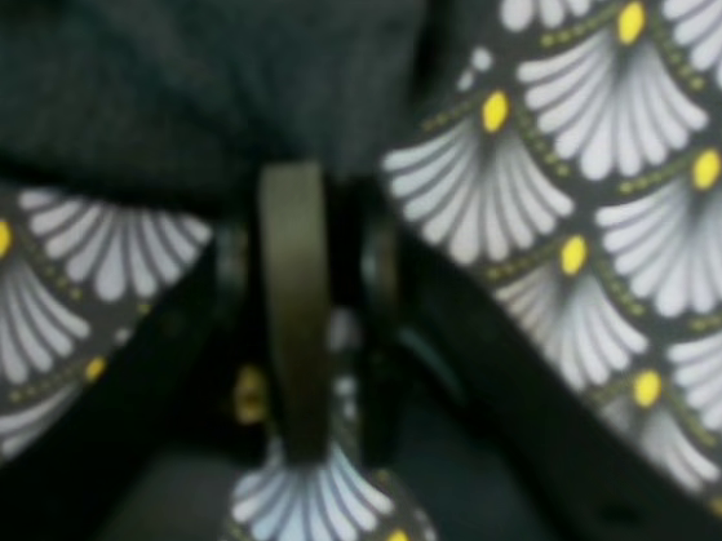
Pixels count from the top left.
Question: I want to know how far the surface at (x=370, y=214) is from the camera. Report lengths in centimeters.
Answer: About 9.8 centimetres from the camera.

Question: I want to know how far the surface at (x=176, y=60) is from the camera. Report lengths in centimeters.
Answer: About 10.4 centimetres from the camera.

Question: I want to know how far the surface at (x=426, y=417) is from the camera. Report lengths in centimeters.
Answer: About 8.5 centimetres from the camera.

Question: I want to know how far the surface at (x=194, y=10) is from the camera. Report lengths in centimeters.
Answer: About 10.3 centimetres from the camera.

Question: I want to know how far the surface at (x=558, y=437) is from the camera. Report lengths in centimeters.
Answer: About 6.7 centimetres from the camera.

